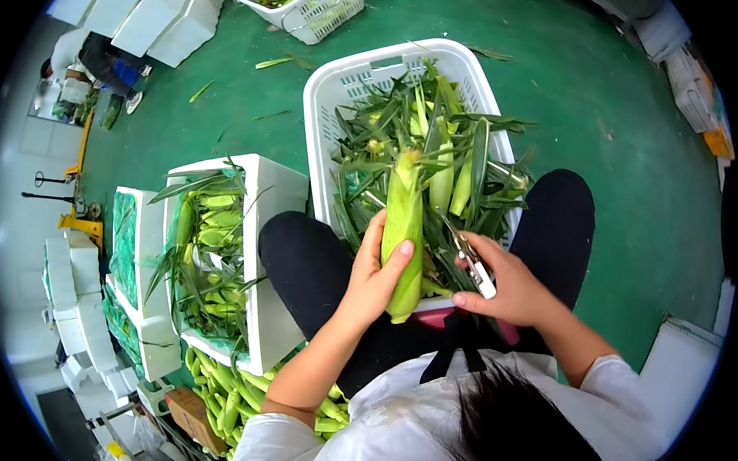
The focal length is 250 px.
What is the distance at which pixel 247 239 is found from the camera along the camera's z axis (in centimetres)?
54.8

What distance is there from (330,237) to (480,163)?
31.5cm

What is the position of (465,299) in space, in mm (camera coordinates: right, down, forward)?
(108, 77, 255)

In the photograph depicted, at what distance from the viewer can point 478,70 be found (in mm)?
433

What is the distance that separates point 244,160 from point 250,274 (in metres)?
0.285

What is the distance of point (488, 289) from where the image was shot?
0.798ft

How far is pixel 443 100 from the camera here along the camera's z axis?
529 mm

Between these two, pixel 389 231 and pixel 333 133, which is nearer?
pixel 389 231

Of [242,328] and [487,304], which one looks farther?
[242,328]

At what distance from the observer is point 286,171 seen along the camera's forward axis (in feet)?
2.086

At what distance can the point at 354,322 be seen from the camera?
0.907ft

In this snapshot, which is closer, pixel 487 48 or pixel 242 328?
pixel 242 328

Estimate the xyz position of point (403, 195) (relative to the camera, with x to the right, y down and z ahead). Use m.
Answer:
(0.036, -0.037, 0.257)

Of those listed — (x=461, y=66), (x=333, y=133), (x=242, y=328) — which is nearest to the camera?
(x=461, y=66)

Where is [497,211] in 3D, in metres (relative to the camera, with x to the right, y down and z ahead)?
(0.250, -0.035, 0.437)

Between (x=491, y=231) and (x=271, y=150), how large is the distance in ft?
2.681

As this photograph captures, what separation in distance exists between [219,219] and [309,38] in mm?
813

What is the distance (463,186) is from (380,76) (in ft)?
1.262

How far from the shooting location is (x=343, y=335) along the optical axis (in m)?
0.284

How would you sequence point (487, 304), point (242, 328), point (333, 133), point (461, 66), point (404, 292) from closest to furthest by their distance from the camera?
point (487, 304)
point (404, 292)
point (461, 66)
point (242, 328)
point (333, 133)

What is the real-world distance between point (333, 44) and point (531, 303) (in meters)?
1.084

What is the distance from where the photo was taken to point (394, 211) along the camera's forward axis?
0.873ft

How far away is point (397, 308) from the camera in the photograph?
0.321m
